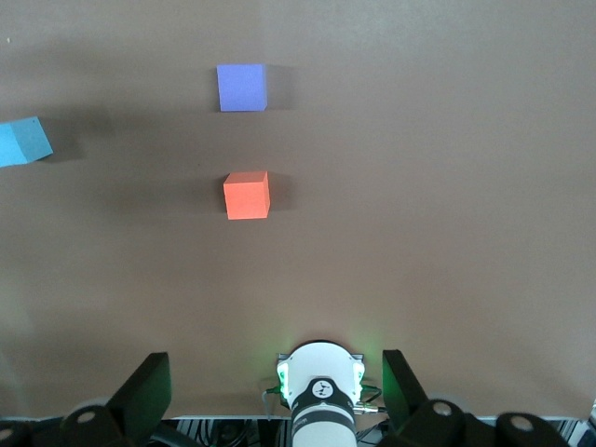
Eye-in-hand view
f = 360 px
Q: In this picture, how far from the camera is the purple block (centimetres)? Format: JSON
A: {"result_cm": 48.6}
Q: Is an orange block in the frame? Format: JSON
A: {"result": true}
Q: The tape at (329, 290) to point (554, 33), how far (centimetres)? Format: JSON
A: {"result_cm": null}
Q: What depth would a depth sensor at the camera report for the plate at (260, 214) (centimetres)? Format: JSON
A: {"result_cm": null}
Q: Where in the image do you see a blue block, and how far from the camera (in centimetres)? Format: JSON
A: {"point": [24, 142], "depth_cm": 53.1}
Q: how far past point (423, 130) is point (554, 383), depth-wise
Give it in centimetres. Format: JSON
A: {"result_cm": 23.2}
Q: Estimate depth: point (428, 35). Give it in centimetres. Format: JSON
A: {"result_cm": 51.1}
